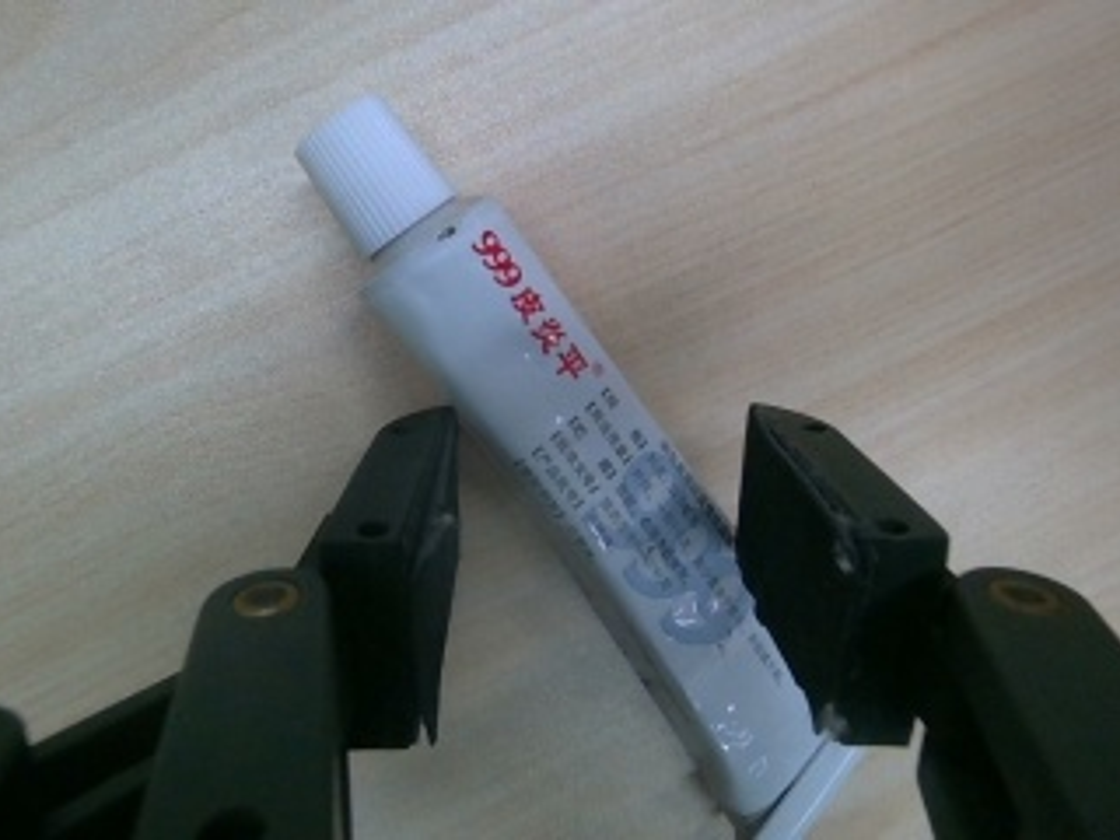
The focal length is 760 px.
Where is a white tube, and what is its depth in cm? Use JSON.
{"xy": [463, 292], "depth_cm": 8.2}
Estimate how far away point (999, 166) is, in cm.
12.5
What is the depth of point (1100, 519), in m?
0.138
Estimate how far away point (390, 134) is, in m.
0.097
